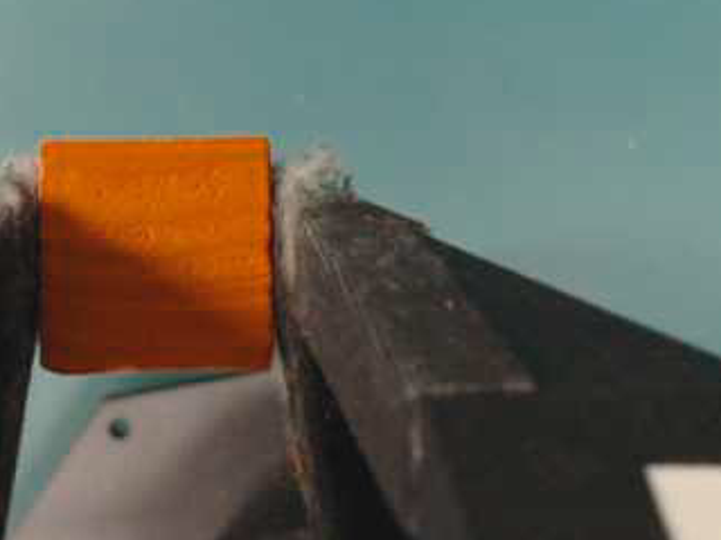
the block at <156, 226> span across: 2.4 cm
